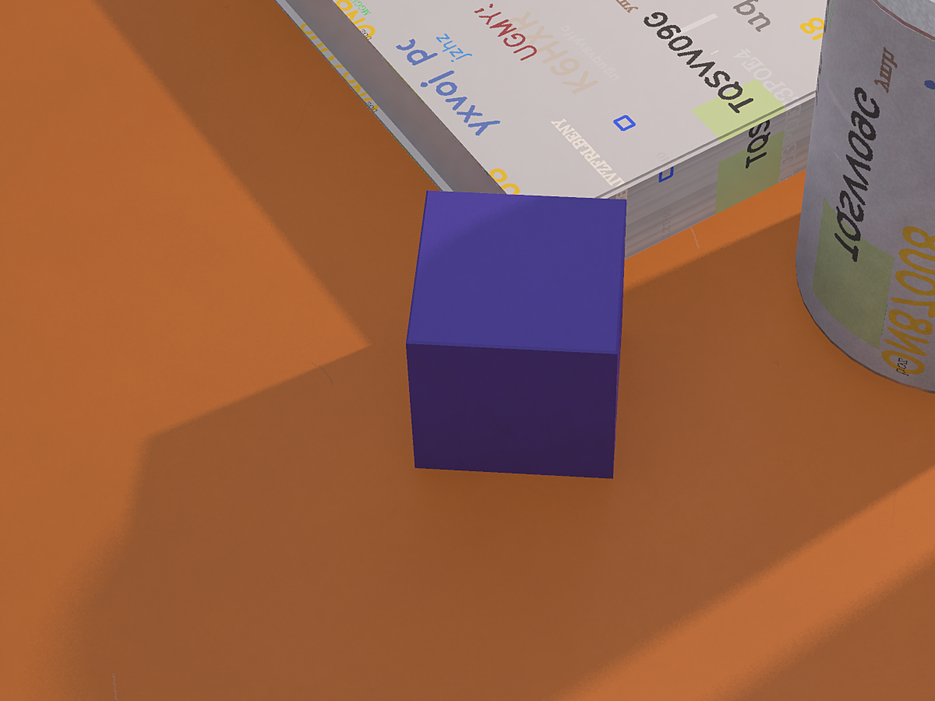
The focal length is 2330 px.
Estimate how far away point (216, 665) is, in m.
0.482
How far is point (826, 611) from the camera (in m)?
0.487
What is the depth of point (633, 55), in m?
0.560
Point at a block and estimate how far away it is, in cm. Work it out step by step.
Pixel: (516, 333)
Endpoints: (506, 472), (521, 195)
Span in pixels = sqrt((521 - 506)**2 + (472 - 195)**2) = 277 px
Actual span ~ 6.1 cm
Depth = focal length * actual span / span in pixels = 2330 * 6.1 / 277 = 51.3 cm
